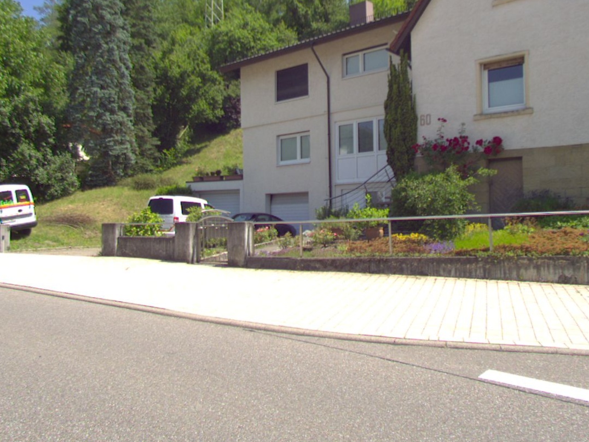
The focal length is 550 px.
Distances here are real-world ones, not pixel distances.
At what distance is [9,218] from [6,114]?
11665 mm

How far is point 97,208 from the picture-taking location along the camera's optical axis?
78.2ft

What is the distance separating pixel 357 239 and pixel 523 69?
773 cm

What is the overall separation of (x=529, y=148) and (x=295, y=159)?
10447 millimetres

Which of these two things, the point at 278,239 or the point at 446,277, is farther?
the point at 278,239

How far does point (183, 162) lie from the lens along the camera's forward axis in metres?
35.5

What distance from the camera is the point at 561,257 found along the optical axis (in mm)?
8976

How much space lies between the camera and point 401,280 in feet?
30.6

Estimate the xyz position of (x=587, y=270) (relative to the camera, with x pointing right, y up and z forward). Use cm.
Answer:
(463, -76, 882)

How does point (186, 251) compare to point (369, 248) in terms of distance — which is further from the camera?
point (186, 251)

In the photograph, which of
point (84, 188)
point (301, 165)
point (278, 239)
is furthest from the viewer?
point (84, 188)

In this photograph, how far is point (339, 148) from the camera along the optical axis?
20313 mm

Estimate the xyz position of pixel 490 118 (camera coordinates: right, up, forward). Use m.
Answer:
(4.90, 2.52, 13.70)

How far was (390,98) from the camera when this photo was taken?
737 inches

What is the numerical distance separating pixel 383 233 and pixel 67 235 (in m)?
12.6

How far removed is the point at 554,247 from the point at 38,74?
93.2 ft

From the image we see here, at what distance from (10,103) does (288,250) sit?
936 inches

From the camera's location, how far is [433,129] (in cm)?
1475

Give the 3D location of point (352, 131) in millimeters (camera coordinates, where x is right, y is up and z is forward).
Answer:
(2124, 3229, 20029)

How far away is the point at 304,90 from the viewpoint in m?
21.2

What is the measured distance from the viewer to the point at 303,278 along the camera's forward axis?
971cm

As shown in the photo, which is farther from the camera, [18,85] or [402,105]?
[18,85]

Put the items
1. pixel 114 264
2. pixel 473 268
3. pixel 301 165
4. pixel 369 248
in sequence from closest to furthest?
1. pixel 473 268
2. pixel 369 248
3. pixel 114 264
4. pixel 301 165
